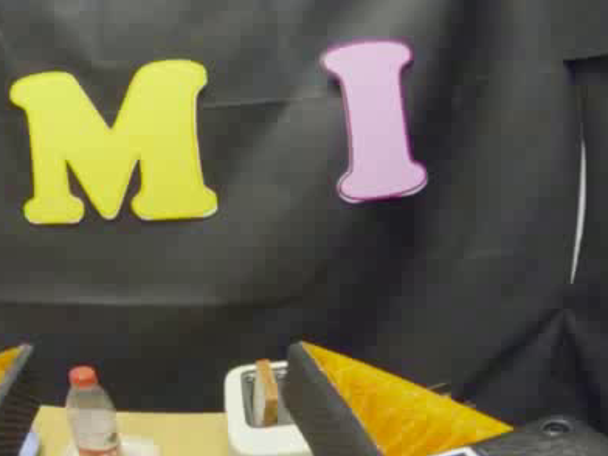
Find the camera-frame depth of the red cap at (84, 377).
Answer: The estimated depth of the red cap at (84, 377) from the camera is 50.9 centimeters.
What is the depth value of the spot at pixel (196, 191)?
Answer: The estimated depth of the spot at pixel (196, 191) from the camera is 82.3 centimeters.
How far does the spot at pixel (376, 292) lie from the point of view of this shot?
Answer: Measured from the camera, the spot at pixel (376, 292) is 90.6 centimeters away.
